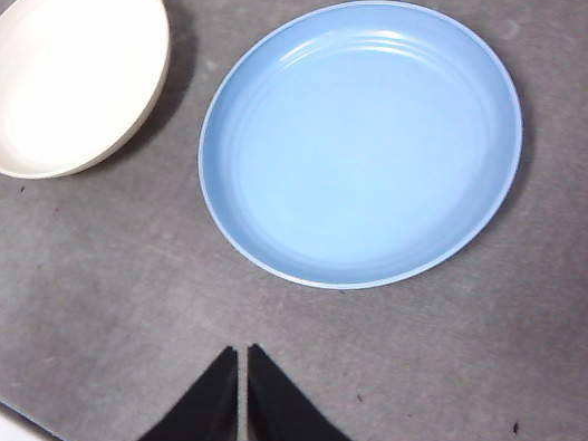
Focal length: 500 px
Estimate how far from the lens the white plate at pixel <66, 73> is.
Approx. 444 millimeters
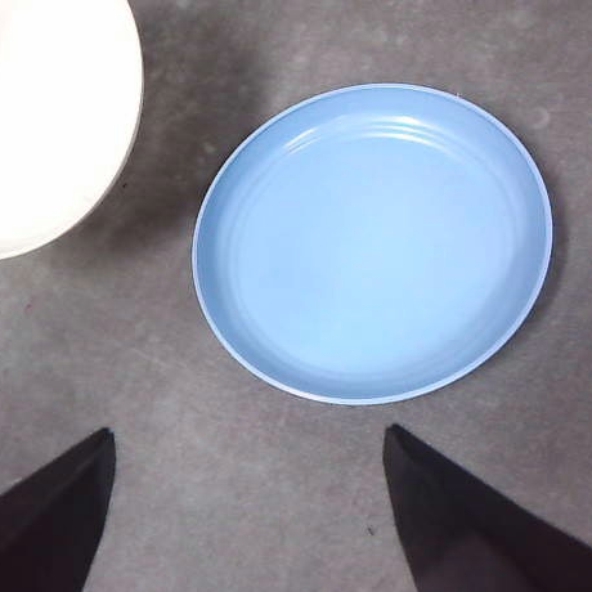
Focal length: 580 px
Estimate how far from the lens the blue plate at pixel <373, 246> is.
Approx. 347 millimeters
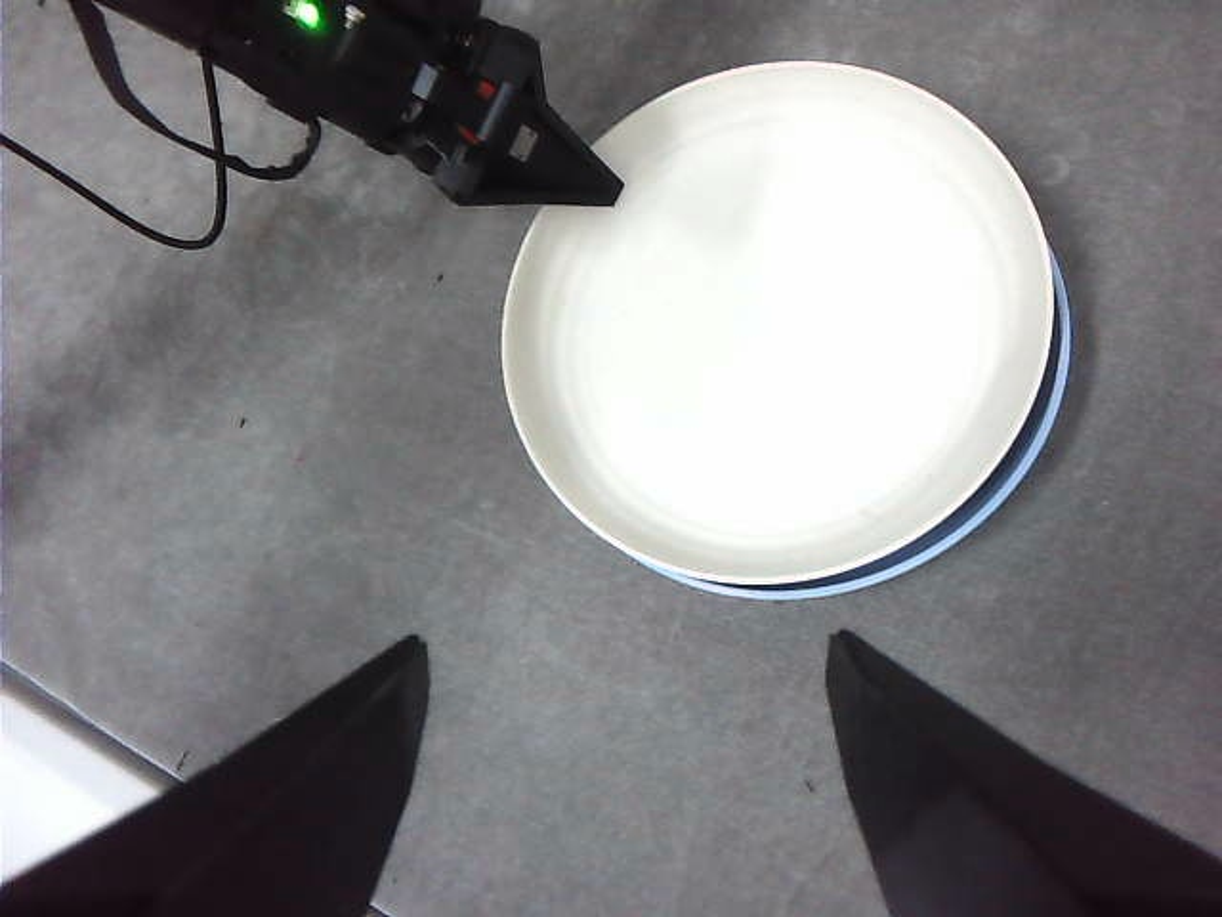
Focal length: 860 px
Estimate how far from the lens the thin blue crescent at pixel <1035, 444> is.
Approx. 297 millimeters
